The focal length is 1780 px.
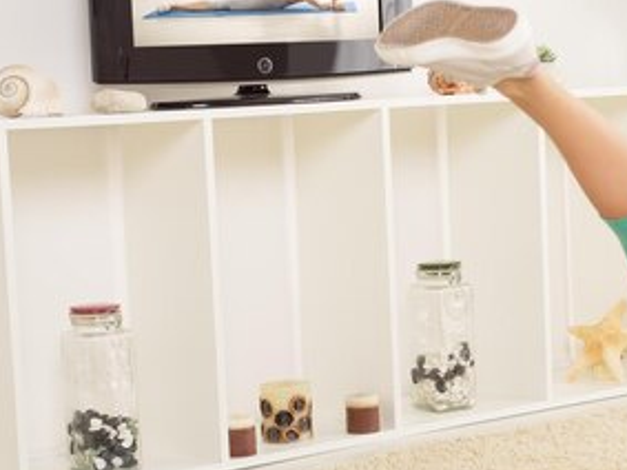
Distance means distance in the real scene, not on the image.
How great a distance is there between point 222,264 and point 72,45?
0.57 meters

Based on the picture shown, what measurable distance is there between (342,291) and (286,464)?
0.46 meters

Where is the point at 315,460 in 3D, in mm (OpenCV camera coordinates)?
(4, 438, 3466)

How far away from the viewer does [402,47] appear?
202cm

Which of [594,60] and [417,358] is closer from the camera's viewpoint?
[417,358]

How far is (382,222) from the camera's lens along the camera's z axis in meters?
3.62

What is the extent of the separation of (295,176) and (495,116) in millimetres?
481

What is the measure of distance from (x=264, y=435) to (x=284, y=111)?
0.65 meters

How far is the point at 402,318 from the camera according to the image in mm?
4086

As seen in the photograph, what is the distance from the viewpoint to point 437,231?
415 centimetres

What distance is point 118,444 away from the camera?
3.30m

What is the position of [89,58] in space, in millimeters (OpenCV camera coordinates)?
(-451, -356, 3646)

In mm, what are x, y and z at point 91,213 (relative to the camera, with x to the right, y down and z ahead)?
(-447, -42, 3640)

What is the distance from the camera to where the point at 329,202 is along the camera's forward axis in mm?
3790

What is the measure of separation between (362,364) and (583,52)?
1.19m

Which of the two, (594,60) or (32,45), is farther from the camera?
(594,60)

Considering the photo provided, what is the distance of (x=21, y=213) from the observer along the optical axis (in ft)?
11.7

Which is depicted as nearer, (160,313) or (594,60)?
(160,313)

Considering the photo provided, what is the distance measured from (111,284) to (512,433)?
871mm

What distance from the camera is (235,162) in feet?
12.6

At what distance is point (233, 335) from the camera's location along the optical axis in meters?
3.84
